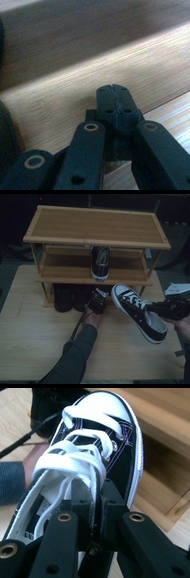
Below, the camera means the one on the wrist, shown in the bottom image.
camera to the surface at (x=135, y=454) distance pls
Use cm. 13.3 cm
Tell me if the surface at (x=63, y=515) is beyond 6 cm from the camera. Yes
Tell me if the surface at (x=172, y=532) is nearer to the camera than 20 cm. No
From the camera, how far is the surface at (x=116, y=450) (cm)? 13.8 cm
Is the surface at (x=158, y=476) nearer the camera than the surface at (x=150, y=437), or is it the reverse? The surface at (x=158, y=476)
